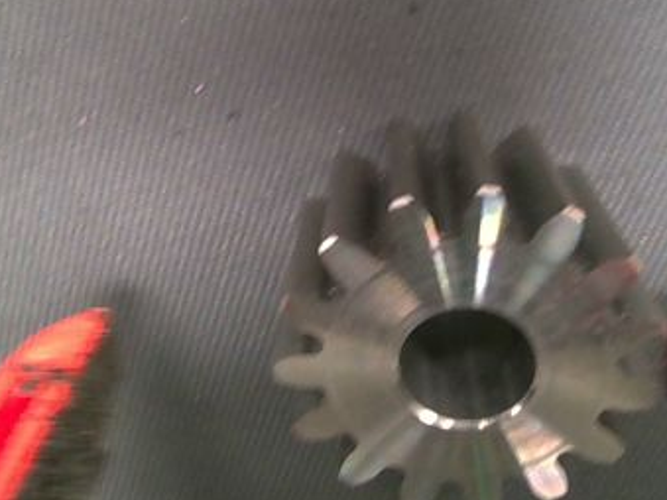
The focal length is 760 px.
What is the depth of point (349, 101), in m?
0.10
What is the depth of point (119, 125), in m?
0.10
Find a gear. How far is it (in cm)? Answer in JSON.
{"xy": [469, 317], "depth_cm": 8.0}
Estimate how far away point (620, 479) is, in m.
0.12
